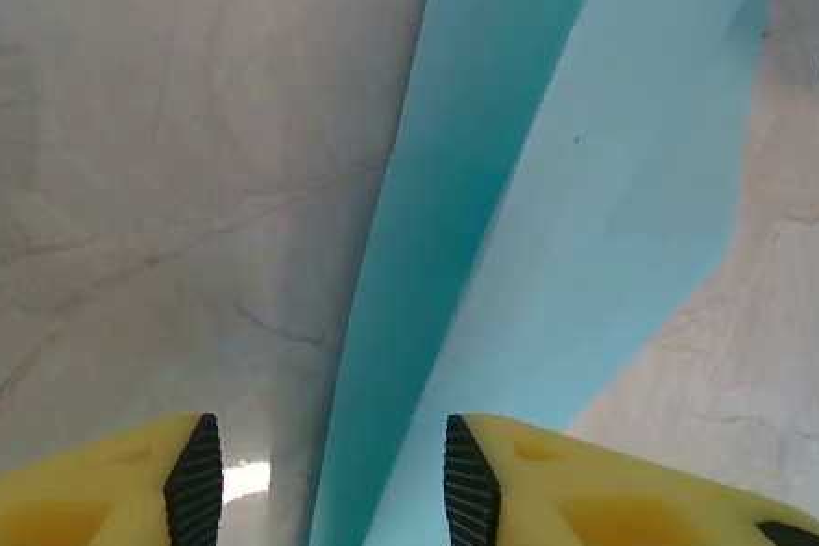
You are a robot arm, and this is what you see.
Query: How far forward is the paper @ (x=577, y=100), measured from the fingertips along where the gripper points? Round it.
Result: About 0.06 meters along the axis.
